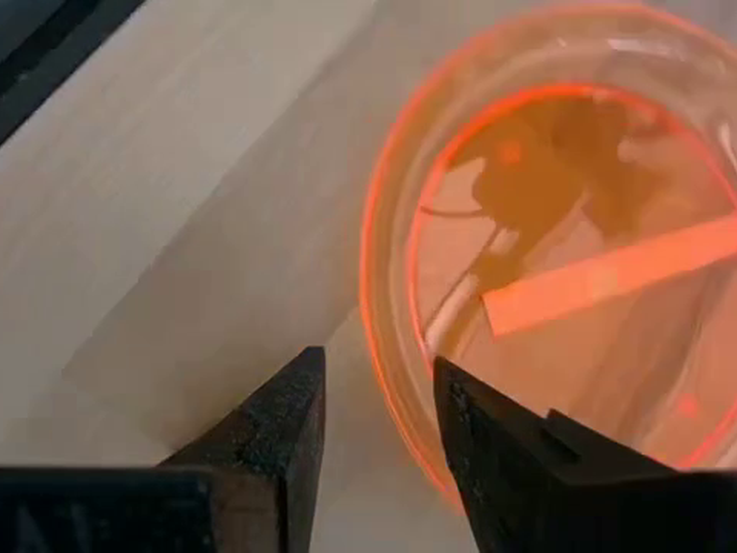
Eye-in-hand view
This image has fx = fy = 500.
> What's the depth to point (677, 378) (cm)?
16.0 cm.
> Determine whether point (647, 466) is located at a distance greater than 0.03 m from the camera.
Yep.
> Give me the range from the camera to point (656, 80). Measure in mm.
171 mm.
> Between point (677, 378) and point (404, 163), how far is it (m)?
0.107 m.
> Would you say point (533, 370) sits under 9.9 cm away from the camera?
Nope.
